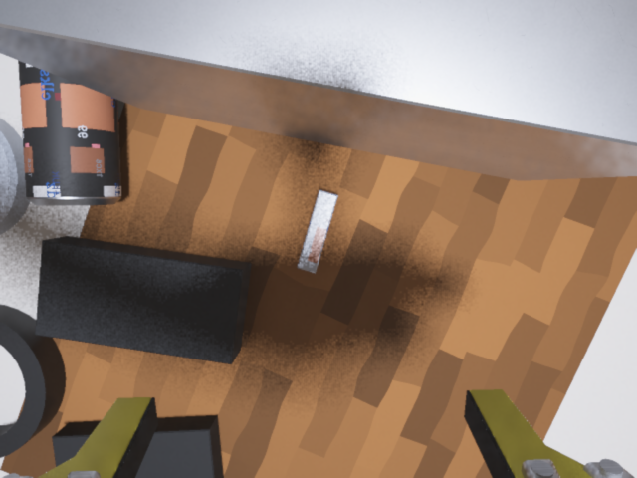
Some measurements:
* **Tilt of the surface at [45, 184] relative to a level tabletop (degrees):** 7 degrees
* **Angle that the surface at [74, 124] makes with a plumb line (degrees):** 59 degrees
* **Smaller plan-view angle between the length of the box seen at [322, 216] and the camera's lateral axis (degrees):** 74 degrees
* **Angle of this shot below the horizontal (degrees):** 83 degrees
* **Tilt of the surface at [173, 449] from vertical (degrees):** 90 degrees
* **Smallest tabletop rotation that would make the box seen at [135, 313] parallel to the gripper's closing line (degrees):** 9 degrees
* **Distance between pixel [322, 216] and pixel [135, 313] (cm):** 13.2 centimetres
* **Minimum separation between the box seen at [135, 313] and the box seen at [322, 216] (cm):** 3.2 centimetres
